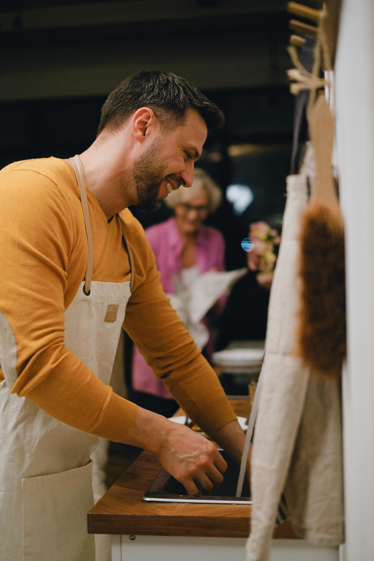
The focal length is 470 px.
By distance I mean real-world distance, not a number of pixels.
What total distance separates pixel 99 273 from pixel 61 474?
473 millimetres

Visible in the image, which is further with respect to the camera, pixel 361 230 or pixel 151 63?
pixel 151 63

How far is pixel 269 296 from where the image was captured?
13.7 ft

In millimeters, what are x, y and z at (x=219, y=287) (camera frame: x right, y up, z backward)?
(189, -39, -2693)

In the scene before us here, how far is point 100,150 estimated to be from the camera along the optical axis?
122 cm

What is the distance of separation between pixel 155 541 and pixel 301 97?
772mm

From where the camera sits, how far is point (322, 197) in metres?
0.56

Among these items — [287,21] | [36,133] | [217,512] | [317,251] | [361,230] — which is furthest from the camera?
[36,133]

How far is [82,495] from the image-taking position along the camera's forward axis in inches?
43.9

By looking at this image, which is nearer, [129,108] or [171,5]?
[129,108]

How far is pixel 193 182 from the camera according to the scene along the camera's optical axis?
116 inches

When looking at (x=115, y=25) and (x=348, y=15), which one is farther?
(x=115, y=25)

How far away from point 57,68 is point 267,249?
300cm

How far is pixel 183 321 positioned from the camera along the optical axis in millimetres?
1562

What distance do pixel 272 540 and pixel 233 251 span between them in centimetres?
340

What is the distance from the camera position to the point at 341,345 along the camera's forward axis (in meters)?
0.57

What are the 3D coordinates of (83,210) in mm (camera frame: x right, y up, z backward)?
(-246, 165, -1114)

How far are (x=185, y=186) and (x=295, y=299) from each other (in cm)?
77

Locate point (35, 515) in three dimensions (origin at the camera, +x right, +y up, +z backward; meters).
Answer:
(-0.33, -0.51, -1.02)

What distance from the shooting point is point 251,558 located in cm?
57

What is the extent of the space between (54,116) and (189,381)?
3.75m

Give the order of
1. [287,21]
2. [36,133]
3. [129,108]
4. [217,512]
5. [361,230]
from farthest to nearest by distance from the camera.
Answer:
[36,133] > [287,21] > [129,108] > [217,512] > [361,230]

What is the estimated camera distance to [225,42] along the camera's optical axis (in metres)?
4.05
